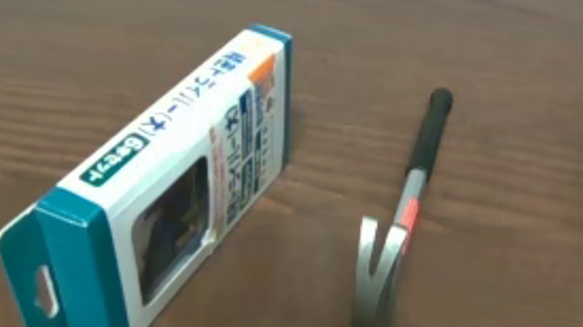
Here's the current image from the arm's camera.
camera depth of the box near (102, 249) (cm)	22.4
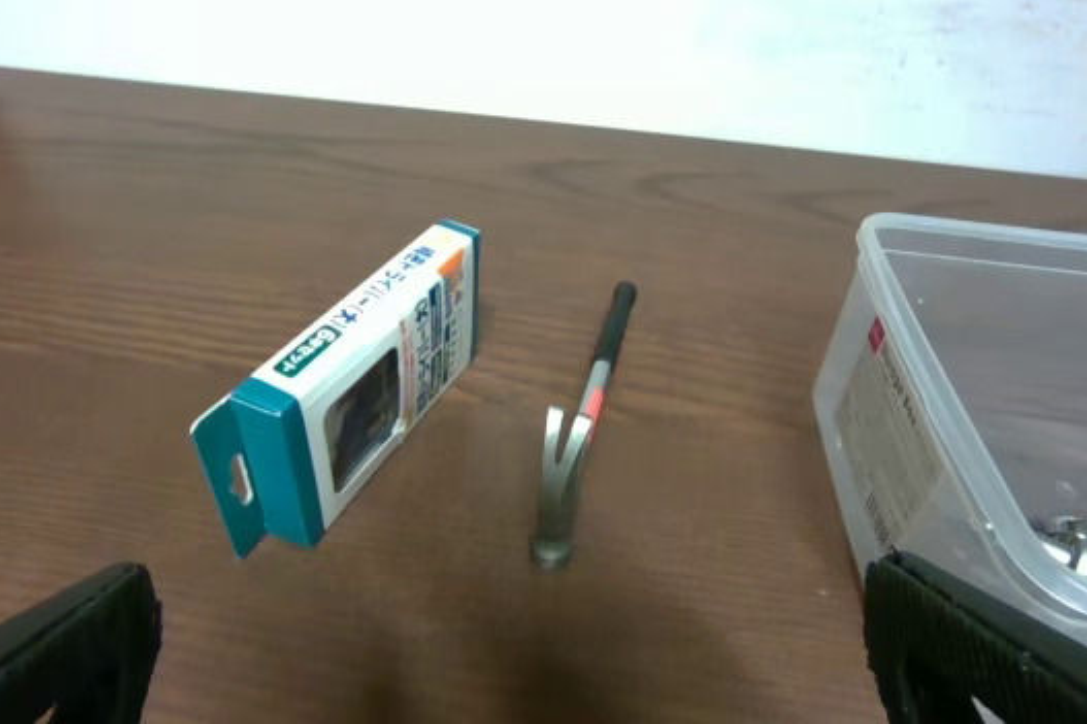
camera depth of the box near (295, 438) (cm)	22.4
